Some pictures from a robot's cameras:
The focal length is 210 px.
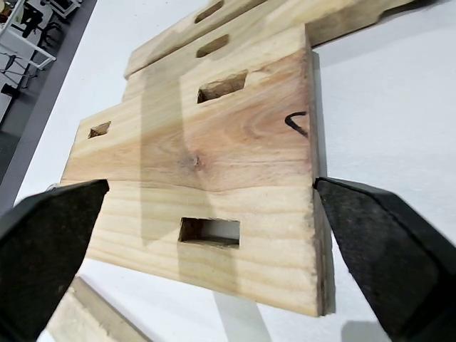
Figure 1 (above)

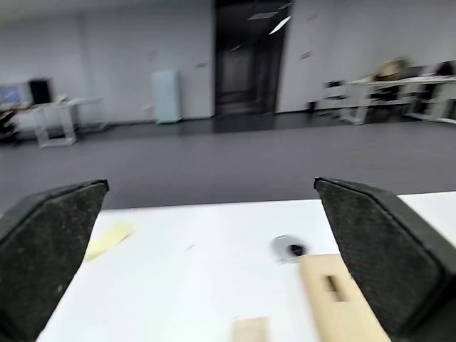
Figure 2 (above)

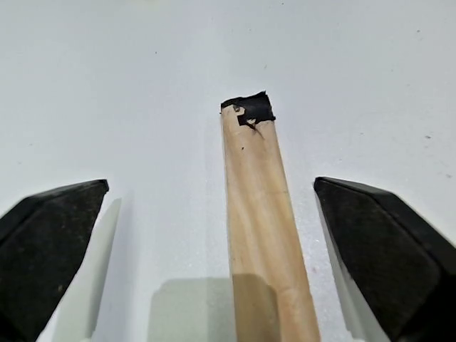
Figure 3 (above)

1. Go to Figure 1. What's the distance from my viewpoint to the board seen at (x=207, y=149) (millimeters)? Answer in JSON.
{"estimate_mm": 137}
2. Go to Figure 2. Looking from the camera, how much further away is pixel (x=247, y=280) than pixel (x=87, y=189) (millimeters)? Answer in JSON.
{"estimate_mm": 228}
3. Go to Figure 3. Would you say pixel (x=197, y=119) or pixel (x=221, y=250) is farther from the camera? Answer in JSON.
{"estimate": "pixel (x=197, y=119)"}
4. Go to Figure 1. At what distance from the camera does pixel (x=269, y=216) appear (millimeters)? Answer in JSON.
{"estimate_mm": 103}
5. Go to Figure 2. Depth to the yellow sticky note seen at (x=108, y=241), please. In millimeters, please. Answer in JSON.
{"estimate_mm": 416}
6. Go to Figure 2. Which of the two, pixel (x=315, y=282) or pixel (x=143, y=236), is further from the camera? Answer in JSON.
{"estimate": "pixel (x=143, y=236)"}
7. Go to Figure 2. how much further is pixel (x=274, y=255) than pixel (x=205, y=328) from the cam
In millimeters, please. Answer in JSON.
{"estimate_mm": 98}
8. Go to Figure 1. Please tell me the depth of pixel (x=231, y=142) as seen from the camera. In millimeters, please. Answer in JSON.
{"estimate_mm": 127}
